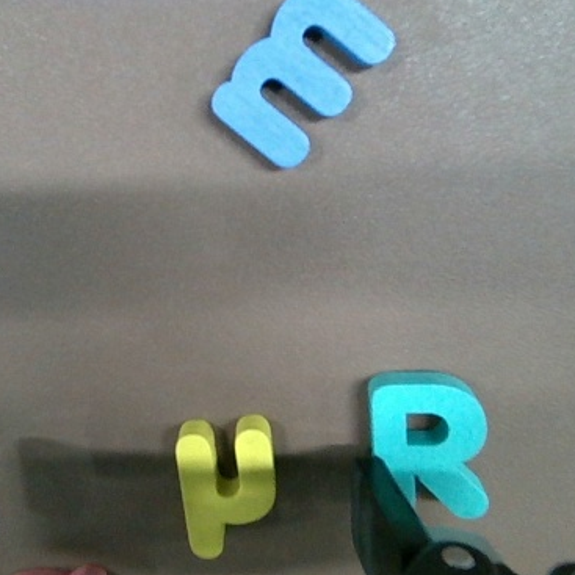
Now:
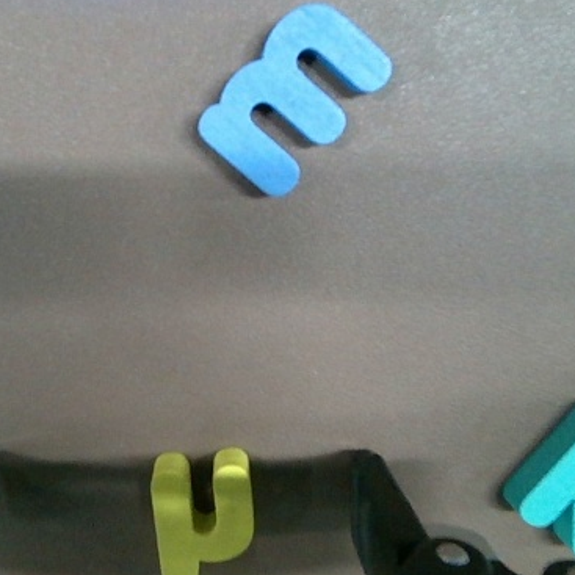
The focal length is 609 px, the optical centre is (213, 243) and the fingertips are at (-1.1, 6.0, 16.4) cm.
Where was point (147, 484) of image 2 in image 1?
[173, 450]
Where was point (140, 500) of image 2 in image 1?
[166, 467]
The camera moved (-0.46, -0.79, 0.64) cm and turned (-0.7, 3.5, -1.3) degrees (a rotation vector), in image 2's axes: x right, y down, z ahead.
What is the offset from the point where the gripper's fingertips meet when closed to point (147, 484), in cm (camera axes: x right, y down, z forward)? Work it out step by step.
In image 1: (173, 450)
Lens distortion: small
Corrected for the turn = (173, 450) rotated by (0.7, -3.5, 1.3) degrees = (131, 442)
Parallax in y = 442 - 484 = -42 px
Pixels from centre = 442 - 243 = 199 px
Depth = (focal length * move down - pixels from centre * move ahead) / parallax = (609 * (-0.79) - 199 * 0.64) / (-42) = (-481.11 - 127.36) / (-42) = -608.47 / (-42) = 14.5 cm
Right of the camera = (x - centre x) * depth / focal length = (147 - 213) * 14.5 / 609 = -1.6 cm
Down from the camera = (y - centre y) * depth / focal length = (484 - 243) * 14.5 / 609 = 5.7 cm
Offset = (right, down, depth) - fingertips = (-1.6, 5.7, 14.5) - (-1.1, 6.0, 16.4) = (-0.5, -0.3, -1.9) cm
Between the fingers? yes
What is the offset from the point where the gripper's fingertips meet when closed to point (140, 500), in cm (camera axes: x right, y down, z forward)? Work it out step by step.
In image 1: (166, 467)
Lens distortion: small
Corrected for the turn = (166, 467) rotated by (0.7, -3.5, 1.3) degrees = (124, 459)
Parallax in y = 459 - 500 = -41 px
Pixels from centre = 459 - 243 = 216 px
Depth = (focal length * move down - pixels from centre * move ahead) / parallax = (609 * (-0.79) - 216 * 0.64) / (-41) = (-481.11 - 138.24) / (-41) = -619.35 / (-41) = 15.1 cm
Right of the camera = (x - centre x) * depth / focal length = (140 - 213) * 15.1 / 609 = -1.8 cm
Down from the camera = (y - centre y) * depth / focal length = (500 - 243) * 15.1 / 609 = 6.4 cm
Offset = (right, down, depth) - fingertips = (-1.8, 6.4, 15.1) - (-1.1, 6.0, 16.4) = (-0.7, 0.4, -1.3) cm
Between the fingers? yes
